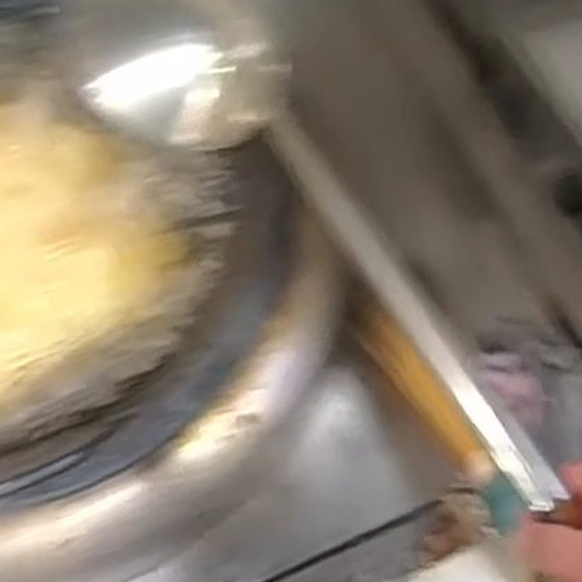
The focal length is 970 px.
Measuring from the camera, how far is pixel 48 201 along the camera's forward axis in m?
0.71

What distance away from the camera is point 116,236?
0.69 metres

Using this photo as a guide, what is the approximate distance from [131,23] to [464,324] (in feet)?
1.37

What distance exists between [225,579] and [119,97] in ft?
1.25

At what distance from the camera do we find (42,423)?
2.080 feet

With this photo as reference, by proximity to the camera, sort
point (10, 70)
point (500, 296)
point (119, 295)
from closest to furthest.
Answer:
point (119, 295) < point (10, 70) < point (500, 296)

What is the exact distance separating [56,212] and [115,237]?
47mm

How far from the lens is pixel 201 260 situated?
663mm

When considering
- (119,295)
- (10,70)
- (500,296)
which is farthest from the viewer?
(500,296)

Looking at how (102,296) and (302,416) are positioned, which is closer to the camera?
(102,296)

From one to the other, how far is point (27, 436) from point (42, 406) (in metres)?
0.02

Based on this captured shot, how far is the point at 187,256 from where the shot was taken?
682 millimetres

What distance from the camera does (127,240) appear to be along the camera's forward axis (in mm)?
690

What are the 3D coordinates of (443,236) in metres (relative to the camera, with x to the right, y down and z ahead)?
(0.138, -0.049, 0.870)

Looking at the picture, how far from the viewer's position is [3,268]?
0.69 m

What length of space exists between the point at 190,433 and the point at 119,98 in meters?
0.25

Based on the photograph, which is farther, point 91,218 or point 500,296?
point 500,296

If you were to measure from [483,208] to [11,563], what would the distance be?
1.575 feet

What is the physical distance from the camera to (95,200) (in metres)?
0.70

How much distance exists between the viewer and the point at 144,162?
71.3 centimetres

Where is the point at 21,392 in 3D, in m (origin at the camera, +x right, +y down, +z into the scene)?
(-0.172, 0.066, 0.634)

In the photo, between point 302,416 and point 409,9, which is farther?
point 409,9

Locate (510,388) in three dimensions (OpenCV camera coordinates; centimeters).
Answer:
(17.1, 7.6, 74.1)
